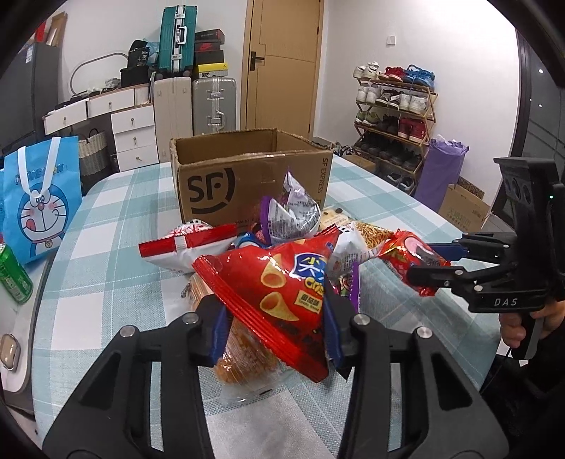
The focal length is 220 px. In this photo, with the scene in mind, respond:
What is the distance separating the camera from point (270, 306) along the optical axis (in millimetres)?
88

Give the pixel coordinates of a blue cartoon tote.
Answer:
[39,201]

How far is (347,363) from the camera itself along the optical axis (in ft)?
0.208

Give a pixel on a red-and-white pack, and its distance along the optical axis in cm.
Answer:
(184, 247), 17.2 cm

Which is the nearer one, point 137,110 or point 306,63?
point 137,110

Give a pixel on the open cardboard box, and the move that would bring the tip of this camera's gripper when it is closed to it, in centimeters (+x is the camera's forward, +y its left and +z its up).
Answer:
(247, 177), offset (10.8, 3.2, 8.5)

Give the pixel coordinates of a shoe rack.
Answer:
(396, 117)

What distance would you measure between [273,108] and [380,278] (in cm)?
271.7

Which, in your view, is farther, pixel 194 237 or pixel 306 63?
pixel 306 63

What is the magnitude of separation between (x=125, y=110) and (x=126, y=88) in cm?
18.5

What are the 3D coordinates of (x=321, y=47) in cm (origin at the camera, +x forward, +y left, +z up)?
(224.0, -62.5, 240.4)

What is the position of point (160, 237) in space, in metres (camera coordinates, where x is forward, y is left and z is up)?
(0.270, 0.160, -0.022)

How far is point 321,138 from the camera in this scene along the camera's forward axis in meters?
2.965

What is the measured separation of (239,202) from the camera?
254 millimetres

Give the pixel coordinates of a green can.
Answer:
[14,275]

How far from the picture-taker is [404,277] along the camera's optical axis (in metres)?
0.172

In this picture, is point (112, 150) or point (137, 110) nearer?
point (137, 110)

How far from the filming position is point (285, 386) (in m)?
0.132

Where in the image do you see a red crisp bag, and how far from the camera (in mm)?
(279, 282), 92 mm

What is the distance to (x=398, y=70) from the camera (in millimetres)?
1270

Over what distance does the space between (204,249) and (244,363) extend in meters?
0.100

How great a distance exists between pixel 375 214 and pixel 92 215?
52.0 centimetres

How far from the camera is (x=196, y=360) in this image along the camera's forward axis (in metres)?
0.062
